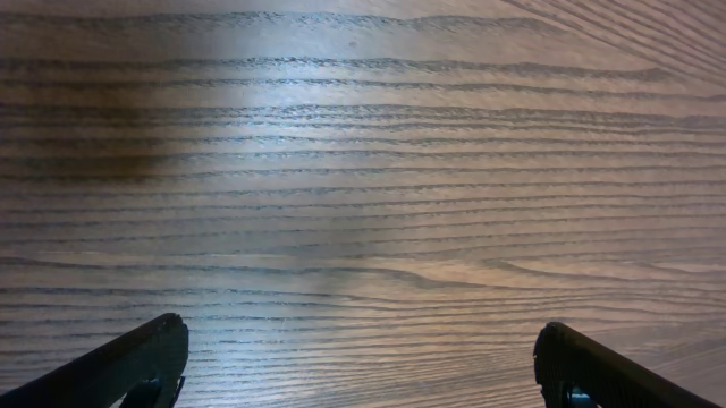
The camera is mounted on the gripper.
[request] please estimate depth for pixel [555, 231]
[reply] The depth is 8 inches.
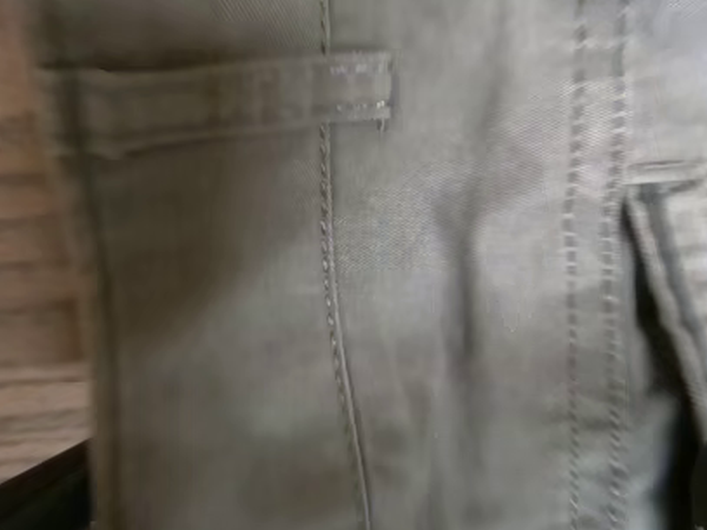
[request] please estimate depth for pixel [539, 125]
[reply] The depth is 4 inches.
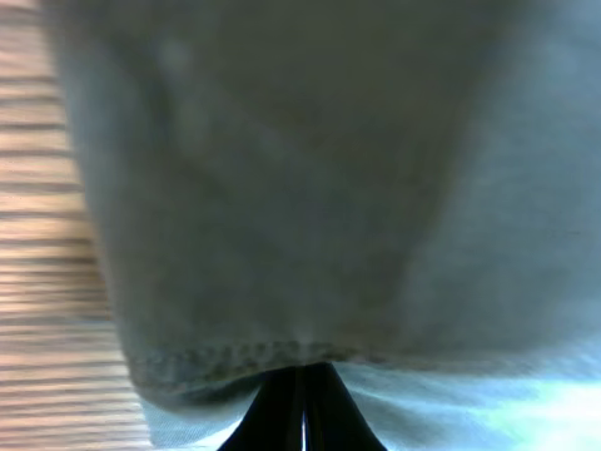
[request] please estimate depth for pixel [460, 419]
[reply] The depth is 4 inches.
